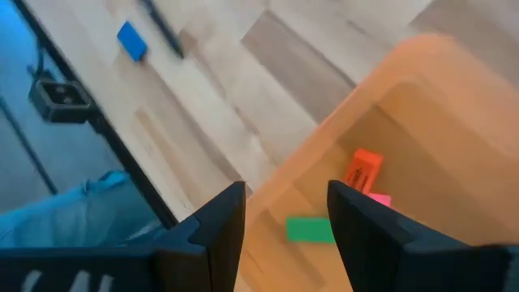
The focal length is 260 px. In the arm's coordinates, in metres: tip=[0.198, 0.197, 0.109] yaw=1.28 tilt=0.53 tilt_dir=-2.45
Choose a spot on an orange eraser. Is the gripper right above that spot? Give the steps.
Orange eraser: pixel (365, 165)
Going straight down, the gripper lands at: (341, 159)
Gap right in the image ≈ 0.020 m
Gap up in the image ≈ -0.003 m
Image right, in the arm's axes = (cos(yaw), sin(yaw)) = (cos(1.28), sin(1.28)) = (0.287, 0.958)
Image up, in the arm's axes = (-sin(yaw), cos(yaw)) = (-0.958, 0.287)
Move = gap right × image right + gap up × image up = 0.020 × (0.287, 0.958) + (-0.003) × (-0.958, 0.287) = (0.009, 0.018) m
New position = tip + move = (0.198, 0.197) + (0.009, 0.018) = (0.207, 0.215) m
Distance to move = √(0.009² + 0.018²) = 0.02012 m
Lined up (within 0.02 m)? 0.02012 ≥ 0.02, so no
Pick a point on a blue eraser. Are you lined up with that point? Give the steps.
Blue eraser: pixel (132, 41)
Going straight down, the gripper lands at: (341, 159)
Gap right in the image ≈ -0.230 m
Gap up in the image ≈ 0.121 m
Image right, in the arm's axes = (cos(yaw), sin(yaw)) = (cos(1.28), sin(1.28)) = (0.287, 0.958)
Image up, in the arm's axes = (-sin(yaw), cos(yaw)) = (-0.958, 0.287)
Move = gap right × image right + gap up × image up = -0.230 × (0.287, 0.958) + 0.121 × (-0.958, 0.287) = (-0.182, -0.186) m
New position = tip + move = (0.198, 0.197) + (-0.182, -0.186) = (0.016, 0.011) m
Distance to move = √((-0.182)² + (-0.186)²) = 0.260 m
Lined up (within 0.02 m)? 0.260 ≥ 0.02, so no
